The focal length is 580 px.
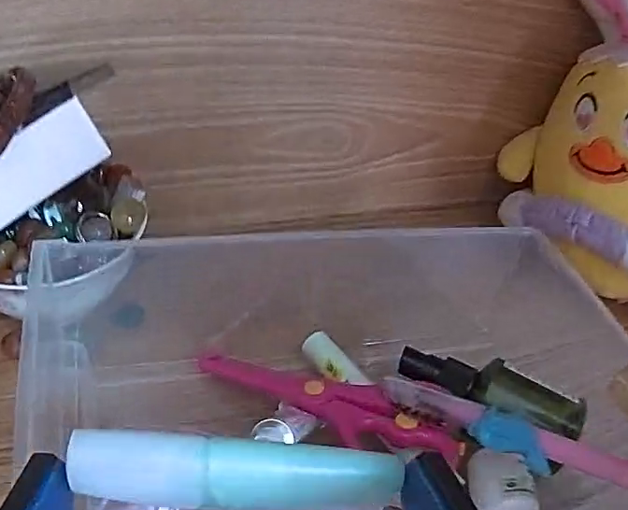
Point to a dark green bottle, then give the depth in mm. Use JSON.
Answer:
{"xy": [511, 389], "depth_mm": 246}

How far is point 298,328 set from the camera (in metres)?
0.29

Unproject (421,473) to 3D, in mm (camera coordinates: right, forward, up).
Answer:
(21, 103, -41)

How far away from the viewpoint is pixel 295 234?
25.5 cm

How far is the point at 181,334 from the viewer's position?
27.7cm

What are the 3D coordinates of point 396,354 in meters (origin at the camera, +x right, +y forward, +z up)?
(0.046, 0.310, -0.054)

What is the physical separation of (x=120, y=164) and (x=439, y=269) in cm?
19.5

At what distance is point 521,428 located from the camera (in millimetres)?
201

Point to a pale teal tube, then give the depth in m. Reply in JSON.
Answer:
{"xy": [231, 471], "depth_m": 0.103}

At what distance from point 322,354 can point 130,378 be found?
0.10m

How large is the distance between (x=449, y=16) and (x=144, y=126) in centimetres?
21.3

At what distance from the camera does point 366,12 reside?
337 millimetres

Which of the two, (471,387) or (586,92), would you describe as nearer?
(471,387)

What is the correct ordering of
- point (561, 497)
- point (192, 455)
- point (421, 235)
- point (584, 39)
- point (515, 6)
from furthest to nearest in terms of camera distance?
point (584, 39)
point (515, 6)
point (421, 235)
point (561, 497)
point (192, 455)

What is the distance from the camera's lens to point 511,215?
1.268 ft

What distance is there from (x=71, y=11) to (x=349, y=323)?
8.87 inches

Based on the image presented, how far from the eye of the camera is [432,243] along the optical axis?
0.28m

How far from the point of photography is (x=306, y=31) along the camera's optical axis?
1.086ft

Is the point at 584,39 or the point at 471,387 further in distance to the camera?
the point at 584,39

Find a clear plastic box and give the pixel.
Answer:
[91, 310]
